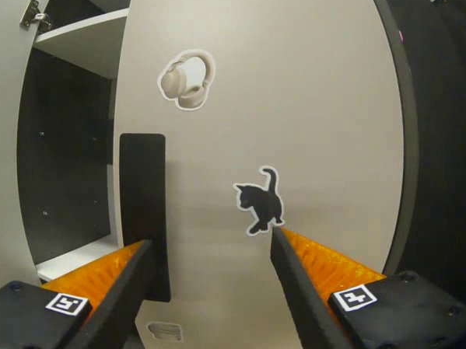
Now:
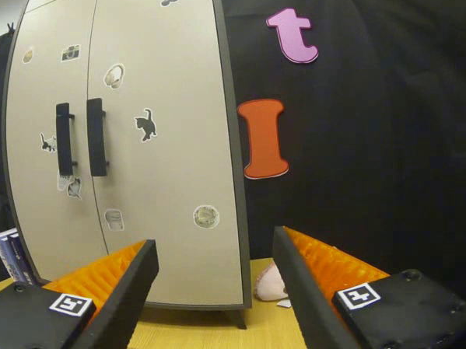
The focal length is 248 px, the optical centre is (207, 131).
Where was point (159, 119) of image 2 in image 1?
[296, 187]
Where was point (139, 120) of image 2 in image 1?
[252, 187]
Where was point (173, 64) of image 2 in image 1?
[328, 71]
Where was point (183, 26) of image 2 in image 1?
[331, 3]
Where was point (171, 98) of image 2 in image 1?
[325, 144]
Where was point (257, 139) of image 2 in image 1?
hidden
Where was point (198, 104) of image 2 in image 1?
[373, 160]
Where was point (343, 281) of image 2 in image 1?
on the gripper
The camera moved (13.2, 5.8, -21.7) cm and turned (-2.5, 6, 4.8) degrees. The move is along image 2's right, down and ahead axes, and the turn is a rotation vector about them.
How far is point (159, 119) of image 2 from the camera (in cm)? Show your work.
Match in image 1: (296, 187)
Lens distortion: too large to triangulate
Depth by eye ≈ 40.2 cm
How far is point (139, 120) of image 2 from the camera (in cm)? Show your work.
Match in image 1: (252, 187)
Lens distortion: too large to triangulate
Depth by eye ≈ 40.4 cm
